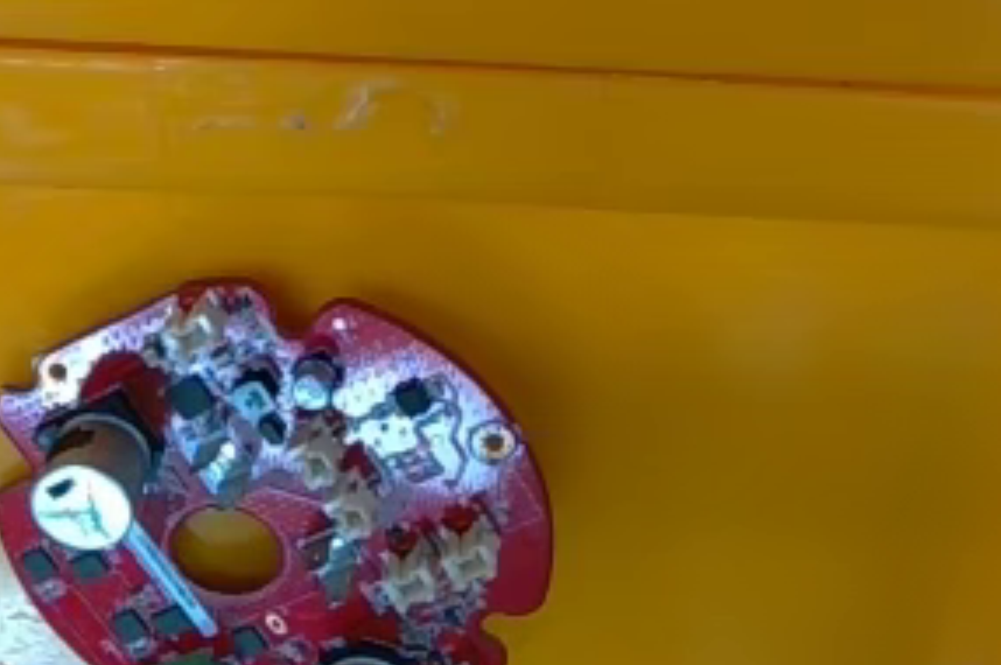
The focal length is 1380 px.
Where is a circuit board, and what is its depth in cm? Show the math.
Position in the image: (386, 488)
Edge pixels: (31, 390), (484, 616)
Size in the image = √((484 − 31)² + (616 − 390)²) = 506 px
True size ≈ 8.3 cm
Distance from the camera = focal length × true size / size in the image = 1380 × 8.3 / 506 = 22.6 cm
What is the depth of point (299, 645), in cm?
23.4
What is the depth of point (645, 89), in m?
0.144
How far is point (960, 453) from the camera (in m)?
0.235
